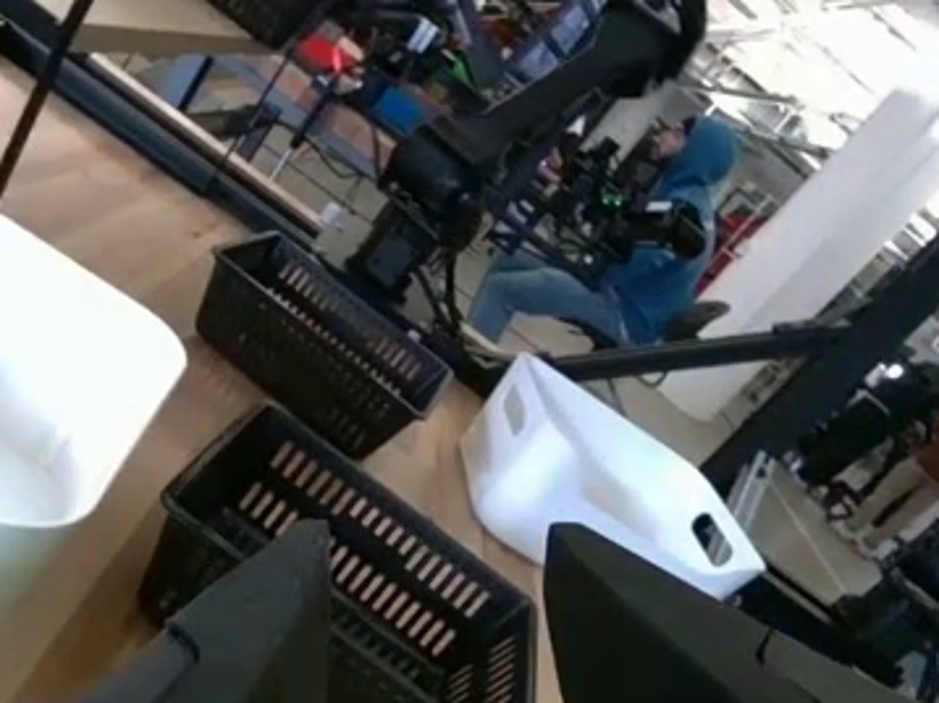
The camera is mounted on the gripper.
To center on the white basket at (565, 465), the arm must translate right.
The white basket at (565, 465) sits 53.5 cm from the camera.
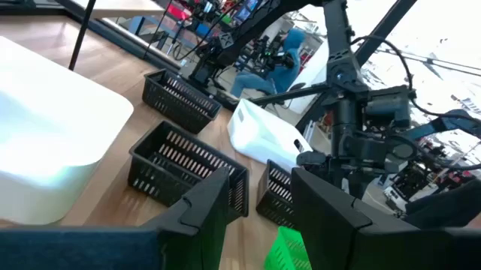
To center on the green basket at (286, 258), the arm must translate right.
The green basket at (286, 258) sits 28.1 cm from the camera.
